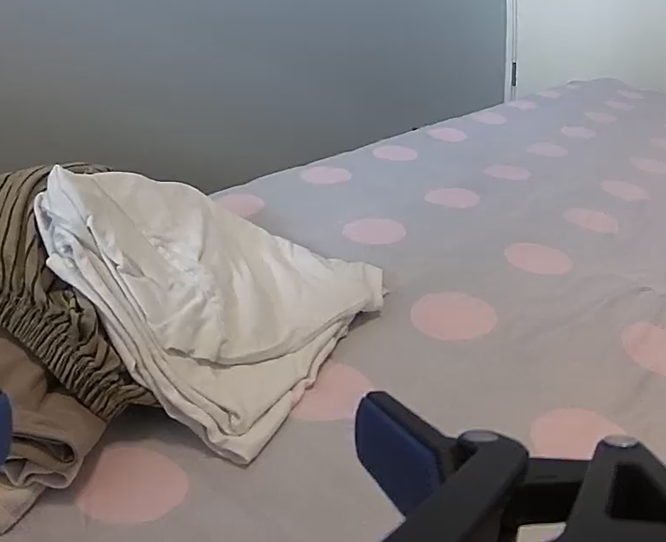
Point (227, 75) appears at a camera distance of one hundred sixty-five centimetres.
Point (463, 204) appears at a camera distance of eighty-one centimetres.
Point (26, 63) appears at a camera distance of one hundred twenty-six centimetres.
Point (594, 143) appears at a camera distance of one hundred six centimetres.
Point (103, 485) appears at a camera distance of thirty-seven centimetres.
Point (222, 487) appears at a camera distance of thirty-eight centimetres.
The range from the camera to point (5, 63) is one hundred twenty-three centimetres.
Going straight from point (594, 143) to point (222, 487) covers ninety-three centimetres.
